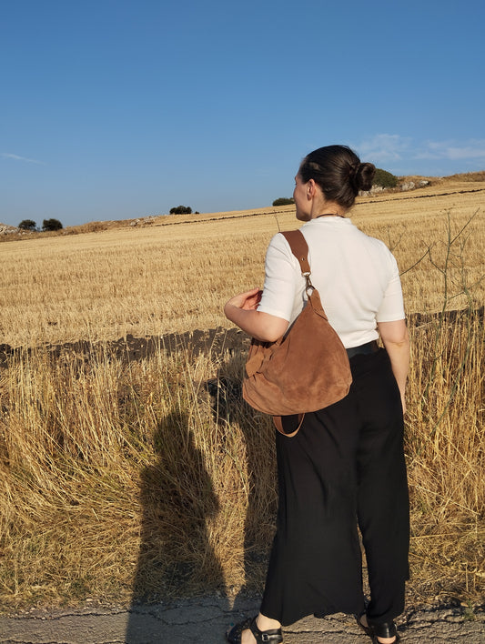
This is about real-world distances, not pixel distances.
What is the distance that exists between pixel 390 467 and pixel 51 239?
4028cm

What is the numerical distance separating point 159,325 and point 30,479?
5.33m

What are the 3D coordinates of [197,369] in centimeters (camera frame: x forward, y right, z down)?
(445, -36, 38)

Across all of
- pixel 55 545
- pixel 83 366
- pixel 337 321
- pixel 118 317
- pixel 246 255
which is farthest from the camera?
pixel 246 255

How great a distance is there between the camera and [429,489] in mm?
3199

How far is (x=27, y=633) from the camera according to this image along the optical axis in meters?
2.40

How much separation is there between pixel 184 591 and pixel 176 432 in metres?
0.97

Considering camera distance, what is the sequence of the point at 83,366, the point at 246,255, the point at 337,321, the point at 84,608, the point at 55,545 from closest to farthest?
the point at 337,321, the point at 84,608, the point at 55,545, the point at 83,366, the point at 246,255

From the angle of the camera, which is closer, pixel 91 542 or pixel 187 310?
pixel 91 542

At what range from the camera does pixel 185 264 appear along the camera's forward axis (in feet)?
58.0

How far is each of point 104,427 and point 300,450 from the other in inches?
72.9

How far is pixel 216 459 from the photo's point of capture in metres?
3.35

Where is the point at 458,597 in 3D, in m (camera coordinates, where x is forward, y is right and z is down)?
(2.49, 0.96, 1.23)

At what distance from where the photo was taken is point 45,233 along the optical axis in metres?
48.2

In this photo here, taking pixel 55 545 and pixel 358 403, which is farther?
pixel 55 545

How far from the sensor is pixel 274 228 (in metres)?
28.6

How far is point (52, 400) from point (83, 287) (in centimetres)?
1121

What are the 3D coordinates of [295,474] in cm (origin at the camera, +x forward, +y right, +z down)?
(205, 19, 56)

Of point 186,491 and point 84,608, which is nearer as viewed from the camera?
point 84,608

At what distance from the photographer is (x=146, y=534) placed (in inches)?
120

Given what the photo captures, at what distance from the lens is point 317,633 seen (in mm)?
2309

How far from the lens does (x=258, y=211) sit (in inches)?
2079

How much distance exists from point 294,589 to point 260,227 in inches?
1143
